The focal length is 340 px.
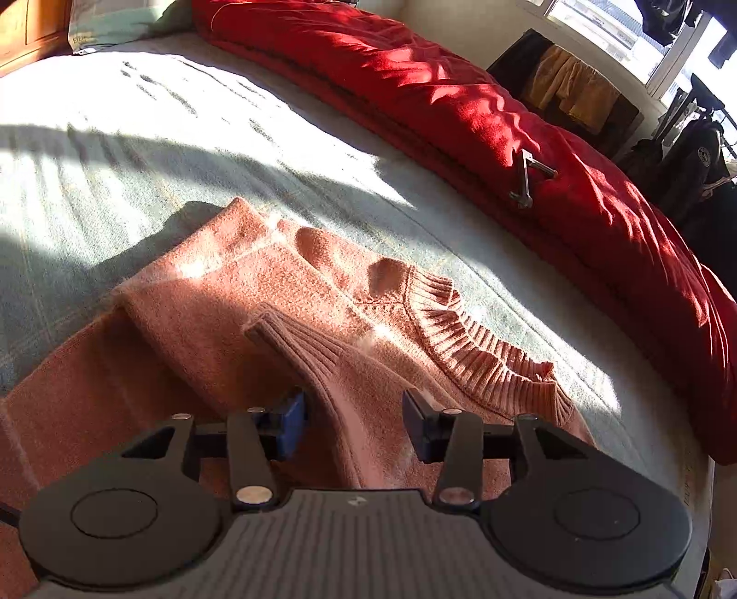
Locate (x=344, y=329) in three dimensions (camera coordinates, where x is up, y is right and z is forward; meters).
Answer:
(-0.009, -0.008, 0.241)

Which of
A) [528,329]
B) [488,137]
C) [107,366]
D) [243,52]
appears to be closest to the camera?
[107,366]

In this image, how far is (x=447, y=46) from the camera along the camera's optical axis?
1.551m

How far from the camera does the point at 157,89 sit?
1.258ft

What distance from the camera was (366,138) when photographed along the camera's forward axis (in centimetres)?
46.0

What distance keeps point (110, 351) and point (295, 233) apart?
0.183 metres

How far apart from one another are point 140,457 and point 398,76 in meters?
0.593

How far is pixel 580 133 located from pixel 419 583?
157.2 centimetres

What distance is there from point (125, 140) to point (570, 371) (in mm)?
575

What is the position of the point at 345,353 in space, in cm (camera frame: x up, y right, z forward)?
(-2.0, -0.6, 18.5)

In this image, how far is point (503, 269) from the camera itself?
37.7 cm

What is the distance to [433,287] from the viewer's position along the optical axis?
0.297 metres

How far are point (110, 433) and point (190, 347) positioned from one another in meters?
0.073

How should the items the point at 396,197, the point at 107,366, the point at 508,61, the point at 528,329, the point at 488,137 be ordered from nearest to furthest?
the point at 107,366
the point at 528,329
the point at 396,197
the point at 488,137
the point at 508,61

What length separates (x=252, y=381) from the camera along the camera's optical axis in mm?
189

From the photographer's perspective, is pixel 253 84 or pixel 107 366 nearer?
pixel 107 366

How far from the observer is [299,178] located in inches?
13.83

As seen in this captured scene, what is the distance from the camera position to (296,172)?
357mm

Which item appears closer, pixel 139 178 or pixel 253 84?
pixel 139 178

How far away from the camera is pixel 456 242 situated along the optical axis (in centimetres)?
37.3

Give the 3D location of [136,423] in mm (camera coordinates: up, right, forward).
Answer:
(-61, -125, 159)

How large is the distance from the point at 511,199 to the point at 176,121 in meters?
0.470
